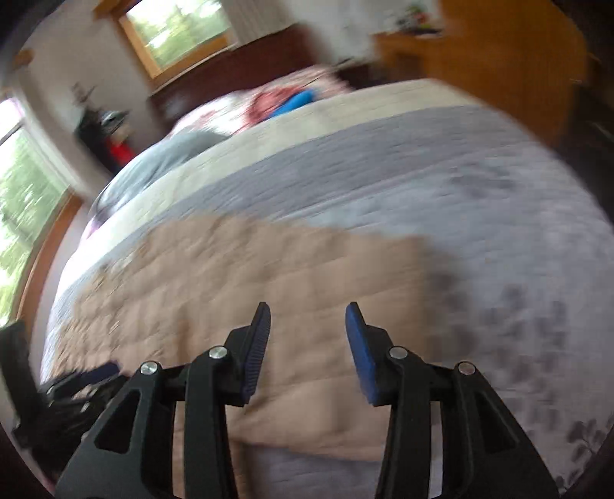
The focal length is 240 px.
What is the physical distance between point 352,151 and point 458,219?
17.2 cm

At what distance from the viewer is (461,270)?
0.169 metres

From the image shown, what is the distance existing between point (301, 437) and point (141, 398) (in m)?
0.139

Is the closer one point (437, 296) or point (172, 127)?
point (437, 296)

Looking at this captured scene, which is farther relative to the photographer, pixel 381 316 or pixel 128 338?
pixel 128 338

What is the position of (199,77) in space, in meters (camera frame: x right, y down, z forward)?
(-1.138, -1.823, 1.772)

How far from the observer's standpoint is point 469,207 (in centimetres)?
19.6

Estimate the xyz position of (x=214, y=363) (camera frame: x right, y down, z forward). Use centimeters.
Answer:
(-3.2, 3.8, 6.9)

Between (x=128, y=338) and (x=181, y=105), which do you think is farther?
(x=181, y=105)

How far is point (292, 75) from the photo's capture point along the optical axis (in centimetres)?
185.3

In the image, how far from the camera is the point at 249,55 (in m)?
1.710

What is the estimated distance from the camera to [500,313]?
13.7cm

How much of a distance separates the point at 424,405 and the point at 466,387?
19 millimetres

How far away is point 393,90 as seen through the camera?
40.0cm

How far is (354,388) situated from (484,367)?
101 mm

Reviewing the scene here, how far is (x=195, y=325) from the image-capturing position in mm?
223

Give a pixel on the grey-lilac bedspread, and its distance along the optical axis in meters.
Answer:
(499, 215), 0.180 meters

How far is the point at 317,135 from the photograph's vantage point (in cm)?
35.2
